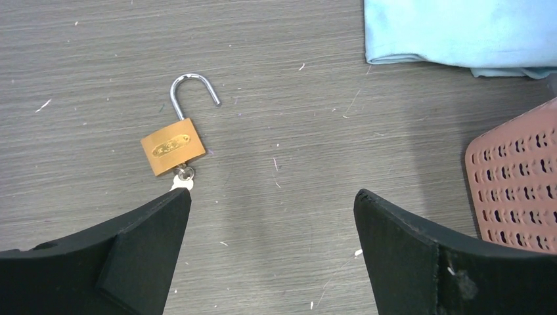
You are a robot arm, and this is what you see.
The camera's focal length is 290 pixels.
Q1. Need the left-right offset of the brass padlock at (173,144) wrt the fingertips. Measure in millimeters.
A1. The sideways correction needed to align the end effector with the brass padlock at (173,144) is 119 millimeters left.

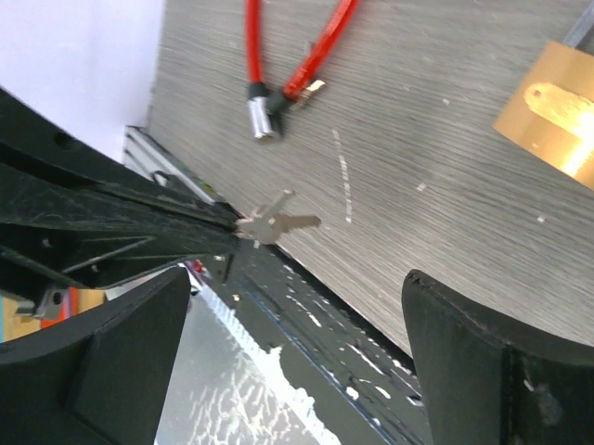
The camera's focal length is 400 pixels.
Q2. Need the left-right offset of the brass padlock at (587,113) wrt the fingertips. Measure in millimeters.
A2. The sideways correction needed to align the end effector with the brass padlock at (587,113) is 139 millimeters right.

